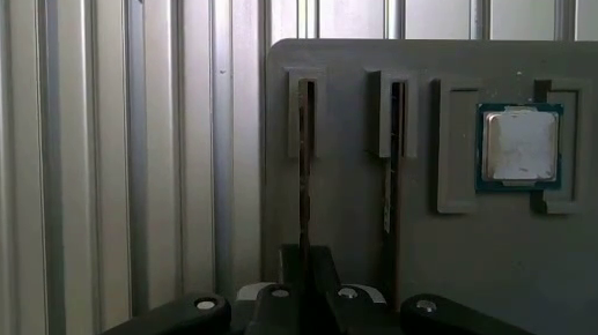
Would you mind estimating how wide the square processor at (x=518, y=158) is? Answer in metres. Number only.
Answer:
0.035
